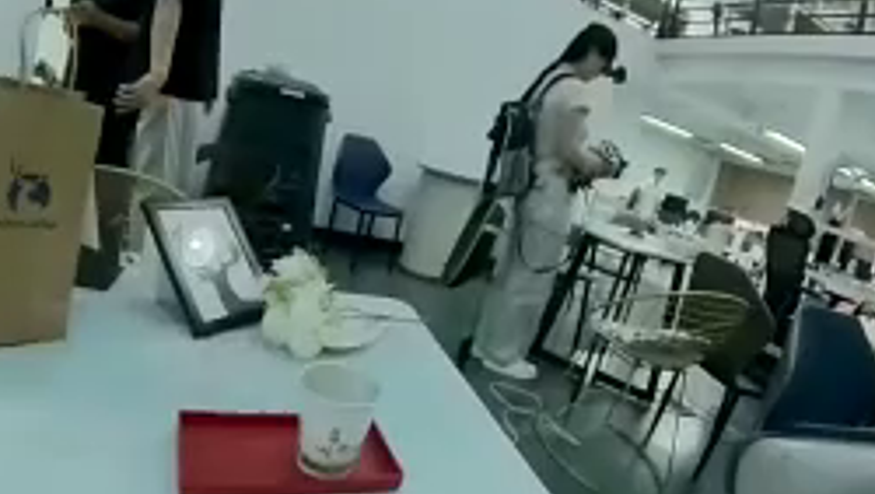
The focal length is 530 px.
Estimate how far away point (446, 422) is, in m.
0.58
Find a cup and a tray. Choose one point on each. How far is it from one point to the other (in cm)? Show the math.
Cup: at (337, 411), depth ≈ 41.4 cm
Tray: at (229, 457), depth ≈ 43.7 cm
Difference across the image ≈ 11.3 cm
Depth difference = 43.7 - 41.4 = 2.3 cm
Straight-line distance = √(difference across the image² + depth difference²) = √(11.3² + 2.3²) = 11.5 cm
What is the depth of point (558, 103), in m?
2.04
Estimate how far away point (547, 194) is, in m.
2.13
